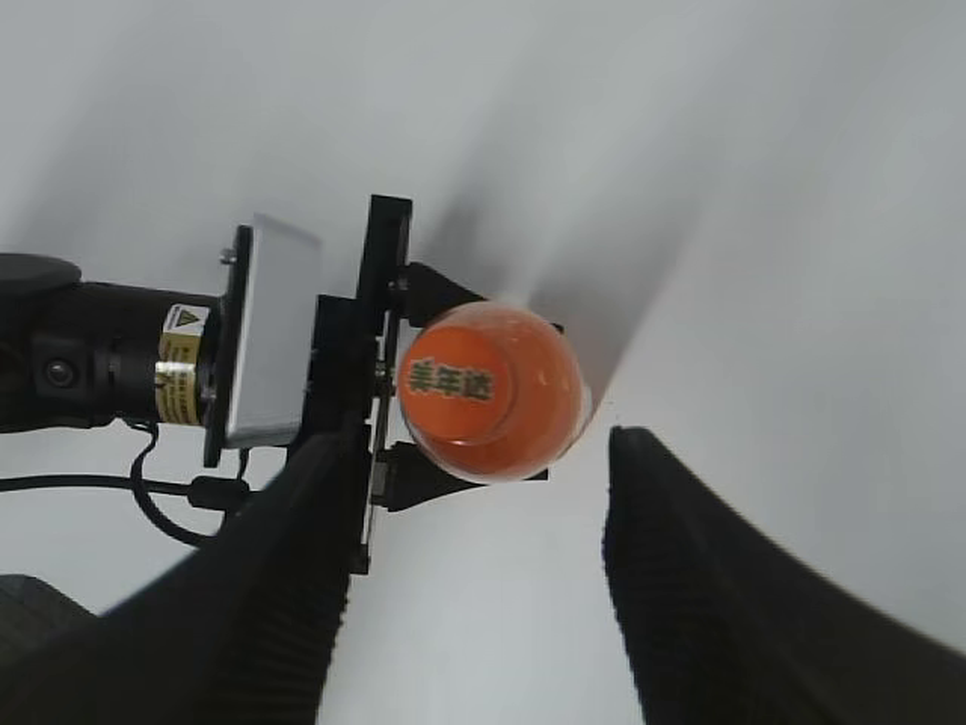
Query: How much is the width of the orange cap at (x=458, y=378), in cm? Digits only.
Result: 3.0
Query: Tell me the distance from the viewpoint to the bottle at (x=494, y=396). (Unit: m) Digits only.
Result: 0.190
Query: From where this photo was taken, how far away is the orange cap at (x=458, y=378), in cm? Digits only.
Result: 19.0
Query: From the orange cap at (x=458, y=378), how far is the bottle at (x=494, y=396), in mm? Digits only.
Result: 10
